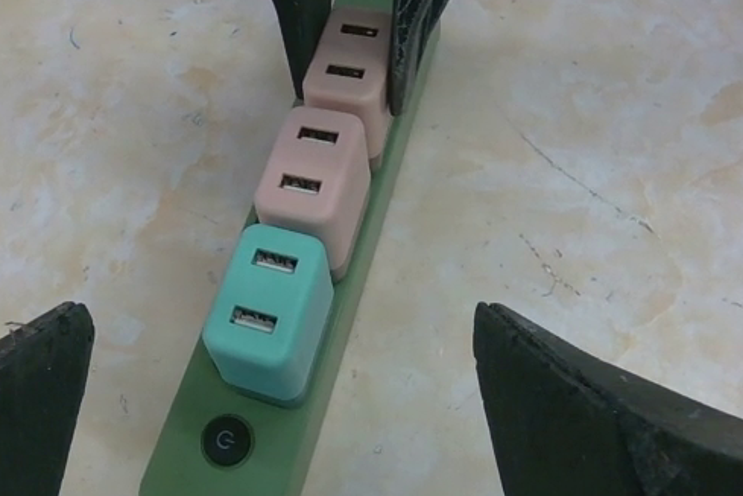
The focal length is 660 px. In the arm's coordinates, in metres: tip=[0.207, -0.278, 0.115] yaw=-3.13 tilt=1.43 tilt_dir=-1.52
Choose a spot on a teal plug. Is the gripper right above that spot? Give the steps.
Teal plug: at (266, 320)
Where the gripper would land: (307, 373)
Error right in the image ≈ -0.009 m
Error up in the image ≈ 0.012 m
Image right, in the arm's axes = (cos(yaw), sin(yaw)) = (cos(-3.13), sin(-3.13)) = (-1.000, -0.012)
Image up, in the arm's axes = (-sin(yaw), cos(yaw)) = (0.012, -1.000)
Move = error right × image right + error up × image up = -0.009 × (-1.000, -0.012) + 0.012 × (0.012, -1.000) = (0.009, -0.012) m
New position = tip + move = (0.207, -0.278) + (0.009, -0.012) = (0.216, -0.290) m
Length of the move = √(0.009² + (-0.012)²) = 0.015 m
Lined up (within 0.02 m)? 0.015 < 0.02, so yes
